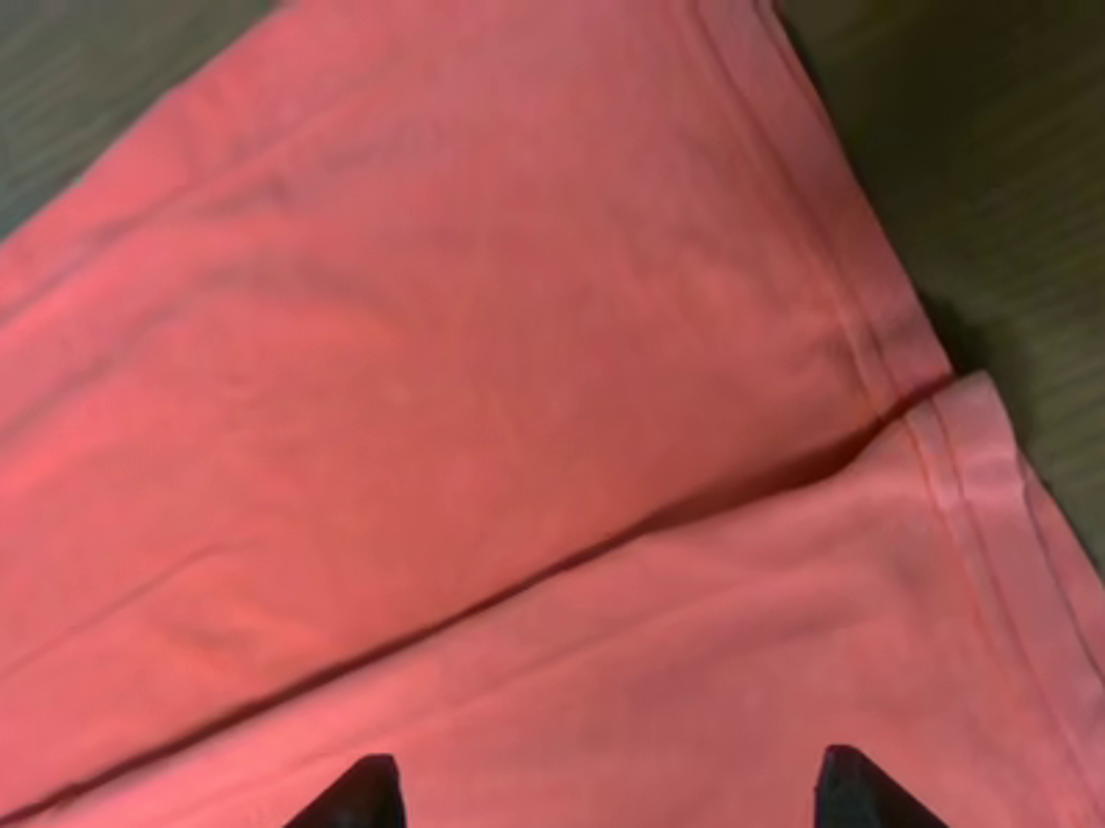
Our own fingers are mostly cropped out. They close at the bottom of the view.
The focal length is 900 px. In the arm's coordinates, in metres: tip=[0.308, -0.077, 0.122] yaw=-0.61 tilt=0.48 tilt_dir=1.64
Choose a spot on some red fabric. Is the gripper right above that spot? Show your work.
Red fabric: at (455, 306)
Going straight down, the gripper lands at: (777, 607)
Gap right in the picture ≈ -0.088 m
Gap up in the picture ≈ 0.077 m
Picture right, in the arm's axes = (cos(yaw), sin(yaw)) = (cos(-0.61), sin(-0.61)) = (0.820, -0.573)
Picture up, in the arm's axes = (-sin(yaw), cos(yaw)) = (0.573, 0.820)
Move = gap right × picture right + gap up × picture up = -0.088 × (0.820, -0.573) + 0.077 × (0.573, 0.820) = (-0.028, 0.114) m
Goal = tip + move = (0.308, -0.077) + (-0.028, 0.114) = (0.280, 0.037) m
Length of the move = √((-0.028)² + 0.114²) = 0.117 m
Lined up (within 0.02 m)? 0.117 ≥ 0.02, so no
